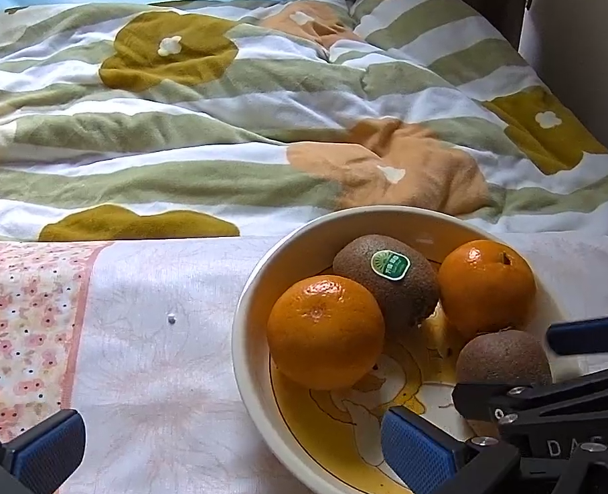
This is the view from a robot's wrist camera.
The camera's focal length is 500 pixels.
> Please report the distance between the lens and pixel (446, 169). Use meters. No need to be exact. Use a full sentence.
In this image, the depth of pixel (446, 169) is roughly 0.69 m.
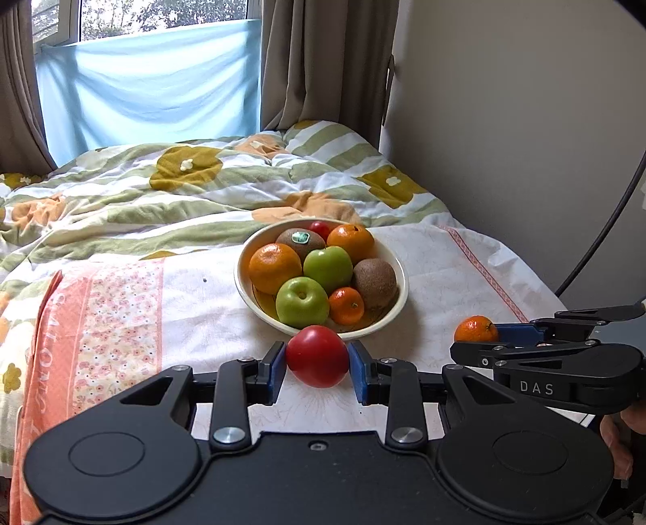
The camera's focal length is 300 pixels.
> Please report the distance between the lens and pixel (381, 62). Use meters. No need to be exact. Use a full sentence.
In this image, the depth of pixel (381, 62) is roughly 1.13 m.
